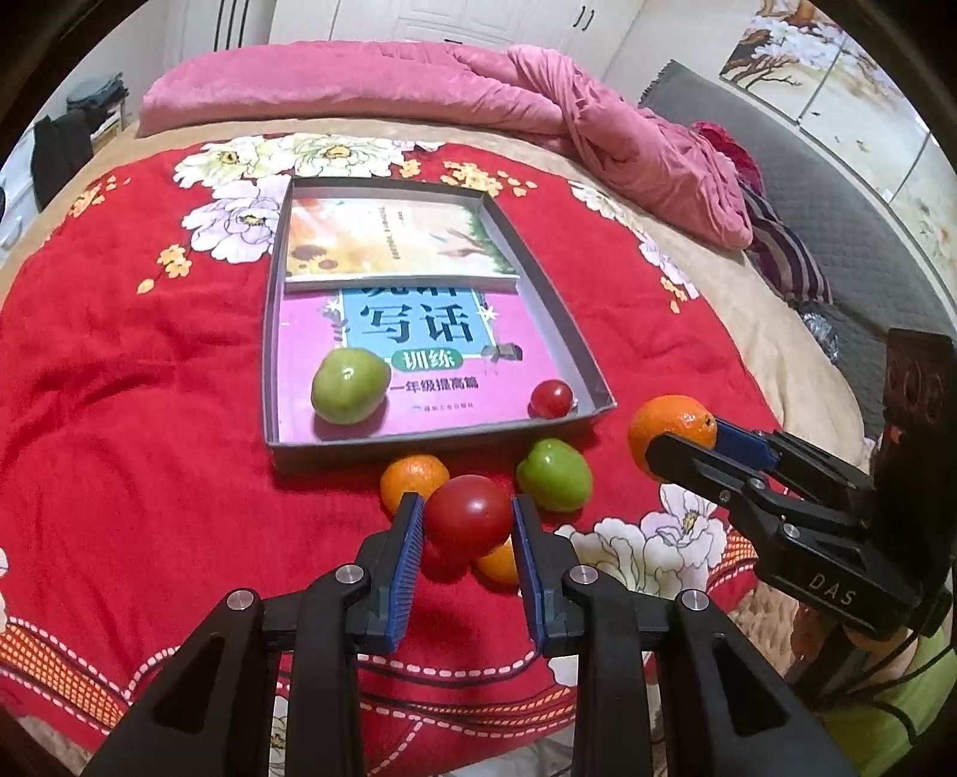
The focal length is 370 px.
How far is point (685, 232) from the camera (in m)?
0.68
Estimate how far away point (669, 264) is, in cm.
46.8
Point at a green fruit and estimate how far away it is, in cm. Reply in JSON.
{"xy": [553, 473], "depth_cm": 21.9}
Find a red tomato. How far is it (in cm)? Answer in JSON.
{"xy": [466, 516], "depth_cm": 10.5}
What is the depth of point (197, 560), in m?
0.14
